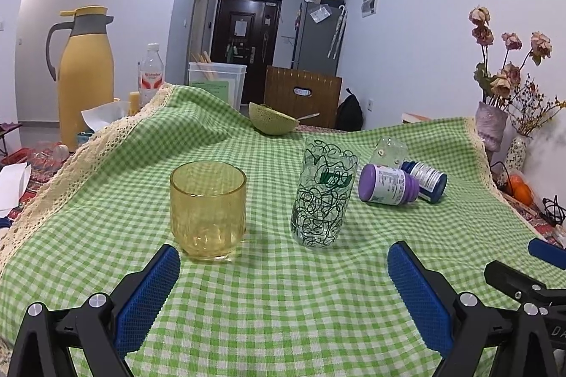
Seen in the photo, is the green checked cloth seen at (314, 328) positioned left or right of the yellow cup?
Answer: right
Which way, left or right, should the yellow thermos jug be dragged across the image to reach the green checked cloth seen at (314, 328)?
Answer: right
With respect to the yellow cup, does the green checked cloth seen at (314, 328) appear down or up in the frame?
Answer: down
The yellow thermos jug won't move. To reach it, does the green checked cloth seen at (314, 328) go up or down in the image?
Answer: up
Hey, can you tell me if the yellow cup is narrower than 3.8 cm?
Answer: no
